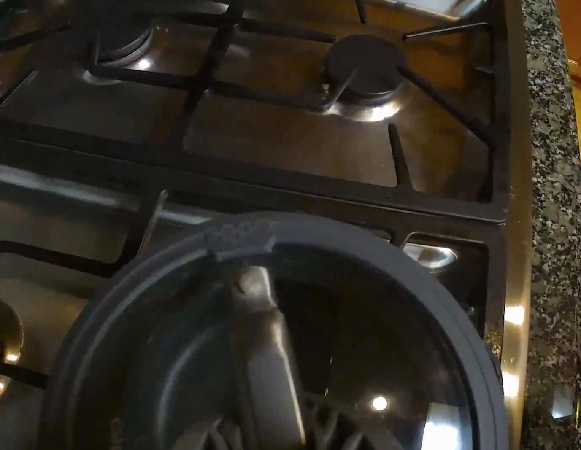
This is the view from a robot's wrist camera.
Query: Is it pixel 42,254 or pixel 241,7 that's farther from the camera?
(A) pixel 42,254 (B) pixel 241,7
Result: B
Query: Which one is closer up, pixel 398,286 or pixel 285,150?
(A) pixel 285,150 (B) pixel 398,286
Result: B
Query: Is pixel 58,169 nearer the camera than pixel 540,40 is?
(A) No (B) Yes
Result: B
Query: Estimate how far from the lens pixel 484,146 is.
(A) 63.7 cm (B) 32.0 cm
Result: B
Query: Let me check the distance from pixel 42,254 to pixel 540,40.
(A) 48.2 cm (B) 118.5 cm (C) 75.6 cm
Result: A
